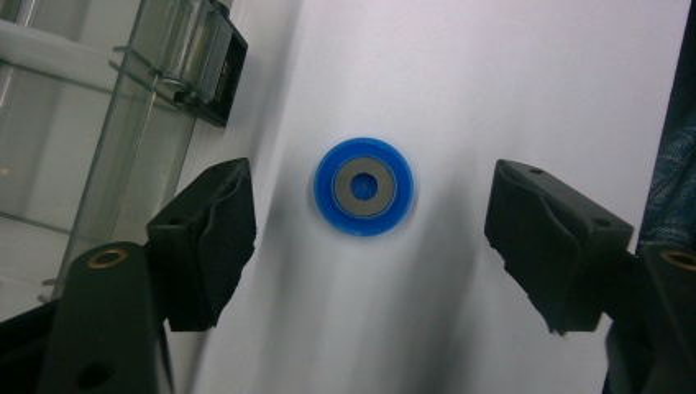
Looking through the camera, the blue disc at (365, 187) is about eleven centimetres away.
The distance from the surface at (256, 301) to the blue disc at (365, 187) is five centimetres.
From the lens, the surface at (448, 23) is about twelve centimetres away.
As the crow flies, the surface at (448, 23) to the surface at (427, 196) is six centimetres.
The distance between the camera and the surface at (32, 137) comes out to eleven centimetres.
